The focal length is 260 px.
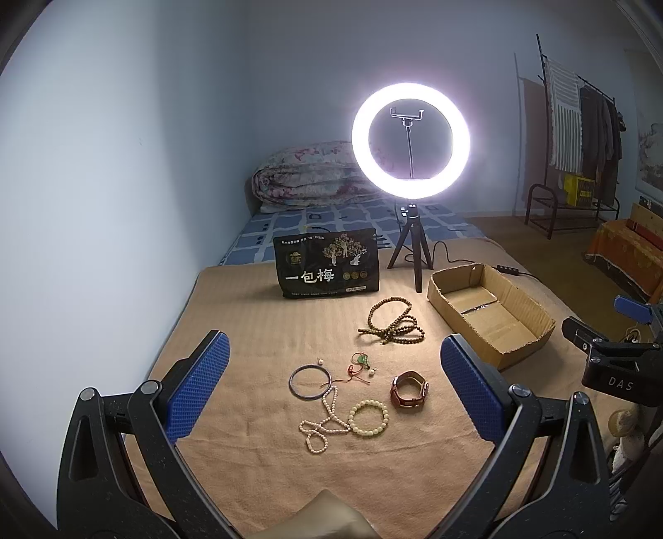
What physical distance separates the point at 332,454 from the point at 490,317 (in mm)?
404

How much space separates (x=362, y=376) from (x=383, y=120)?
0.51 m

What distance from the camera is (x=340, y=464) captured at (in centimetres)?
25.6

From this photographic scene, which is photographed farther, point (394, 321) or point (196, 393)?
point (394, 321)

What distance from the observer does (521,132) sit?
158.5 centimetres

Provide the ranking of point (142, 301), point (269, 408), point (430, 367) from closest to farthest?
1. point (269, 408)
2. point (430, 367)
3. point (142, 301)

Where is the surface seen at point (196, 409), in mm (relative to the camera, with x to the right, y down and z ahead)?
(-51, 56, 75)

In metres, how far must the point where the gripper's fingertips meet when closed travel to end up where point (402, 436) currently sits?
0.27

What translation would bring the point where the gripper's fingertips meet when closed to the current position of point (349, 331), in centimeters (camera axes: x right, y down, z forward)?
(3.4, 10.3, 35.8)

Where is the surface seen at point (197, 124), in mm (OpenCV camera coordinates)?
(-455, -461, 683)

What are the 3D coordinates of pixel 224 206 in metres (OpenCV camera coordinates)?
(-0.433, -0.220, 0.947)

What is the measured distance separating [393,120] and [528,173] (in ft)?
7.15

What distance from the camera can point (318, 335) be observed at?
1.591ft

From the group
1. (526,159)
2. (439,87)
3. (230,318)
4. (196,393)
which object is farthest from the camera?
(526,159)

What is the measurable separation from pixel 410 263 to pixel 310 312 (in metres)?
0.33

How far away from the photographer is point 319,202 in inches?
51.68

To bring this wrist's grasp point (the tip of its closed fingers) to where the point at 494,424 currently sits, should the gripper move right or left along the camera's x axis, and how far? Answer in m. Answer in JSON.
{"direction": "right", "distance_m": 0.053}

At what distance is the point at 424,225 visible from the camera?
98.8cm

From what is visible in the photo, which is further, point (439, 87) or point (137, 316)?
point (439, 87)

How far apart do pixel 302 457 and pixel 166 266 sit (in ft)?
1.71

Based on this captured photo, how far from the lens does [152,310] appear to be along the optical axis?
0.46m

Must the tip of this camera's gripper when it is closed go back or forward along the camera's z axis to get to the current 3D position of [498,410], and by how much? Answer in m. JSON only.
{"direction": "back", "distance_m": 0.072}

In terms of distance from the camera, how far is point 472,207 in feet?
6.31

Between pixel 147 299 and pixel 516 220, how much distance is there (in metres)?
2.50

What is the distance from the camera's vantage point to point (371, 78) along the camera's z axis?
139.8cm

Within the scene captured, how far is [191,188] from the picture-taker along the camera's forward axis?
0.68m

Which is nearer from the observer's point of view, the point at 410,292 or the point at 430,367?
the point at 430,367
